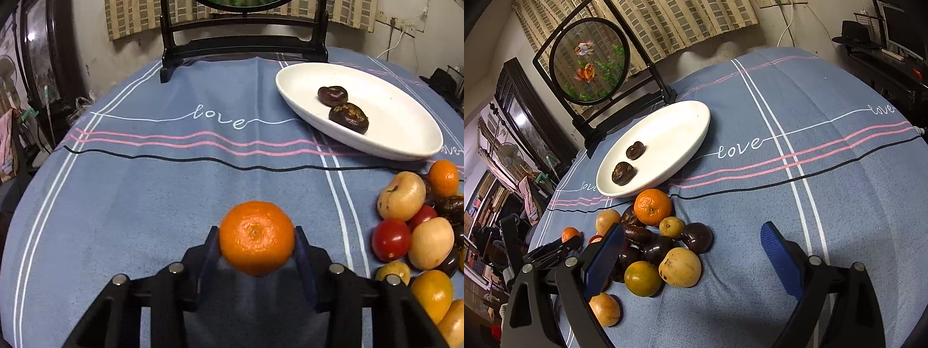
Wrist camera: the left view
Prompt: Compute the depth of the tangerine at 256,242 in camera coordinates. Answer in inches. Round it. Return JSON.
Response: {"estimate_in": 4}

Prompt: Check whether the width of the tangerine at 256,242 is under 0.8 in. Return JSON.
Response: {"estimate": false}

